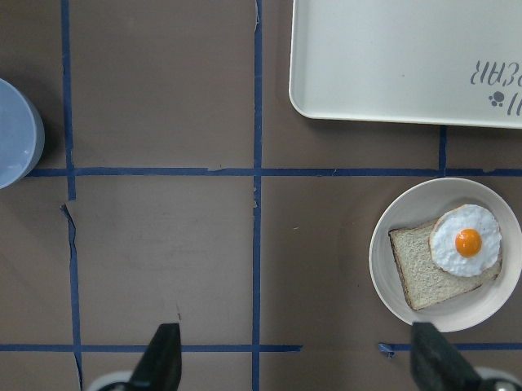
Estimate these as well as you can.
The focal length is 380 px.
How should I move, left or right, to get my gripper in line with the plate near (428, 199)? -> Hmm, right.
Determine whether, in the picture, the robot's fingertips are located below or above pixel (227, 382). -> In the picture, the robot's fingertips are above pixel (227, 382).
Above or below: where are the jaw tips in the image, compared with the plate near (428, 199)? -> The jaw tips appear below the plate near (428, 199) in the image.
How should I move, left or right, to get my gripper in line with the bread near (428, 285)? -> Hmm, right.
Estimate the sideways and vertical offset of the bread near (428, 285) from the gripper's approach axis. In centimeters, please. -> You'd move 19.8 cm right and 9.3 cm down.
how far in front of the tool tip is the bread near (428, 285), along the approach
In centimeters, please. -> 32.0 cm forward.
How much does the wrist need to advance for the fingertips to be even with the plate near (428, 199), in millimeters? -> That'd be 332 mm.
